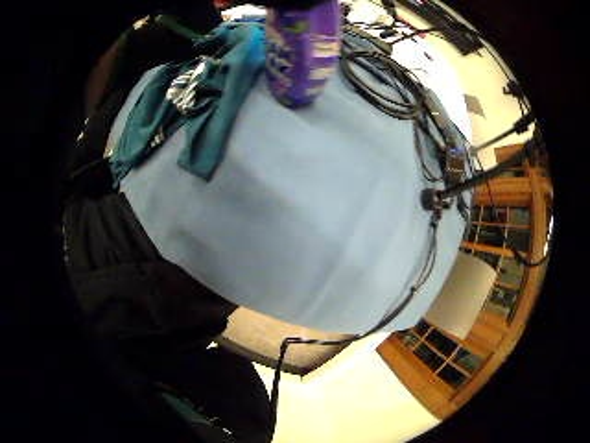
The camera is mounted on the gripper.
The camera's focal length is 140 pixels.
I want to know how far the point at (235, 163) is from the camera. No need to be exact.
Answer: Approximately 14cm
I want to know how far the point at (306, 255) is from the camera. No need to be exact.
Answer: Approximately 15cm
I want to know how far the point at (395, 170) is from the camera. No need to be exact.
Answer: Approximately 16cm
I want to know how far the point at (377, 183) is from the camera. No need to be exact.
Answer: Approximately 16cm
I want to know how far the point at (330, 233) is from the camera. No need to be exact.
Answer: Approximately 16cm
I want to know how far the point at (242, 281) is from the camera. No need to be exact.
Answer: Approximately 14cm
